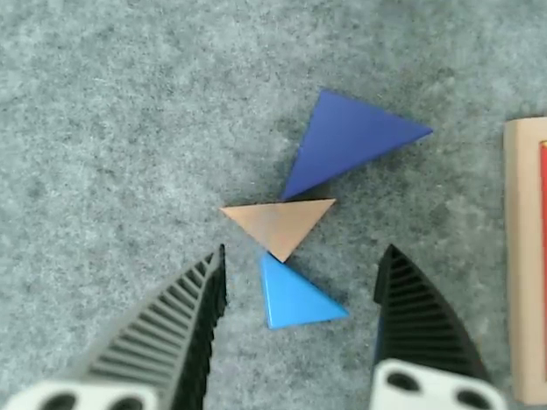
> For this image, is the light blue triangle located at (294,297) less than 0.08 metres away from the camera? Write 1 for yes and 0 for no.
0
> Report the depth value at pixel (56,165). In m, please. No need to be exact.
0.17
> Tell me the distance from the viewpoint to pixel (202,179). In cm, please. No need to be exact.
17
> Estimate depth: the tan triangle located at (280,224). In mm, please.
162
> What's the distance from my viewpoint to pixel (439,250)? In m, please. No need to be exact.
0.17
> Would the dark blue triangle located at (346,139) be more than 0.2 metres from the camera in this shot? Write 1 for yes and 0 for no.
0
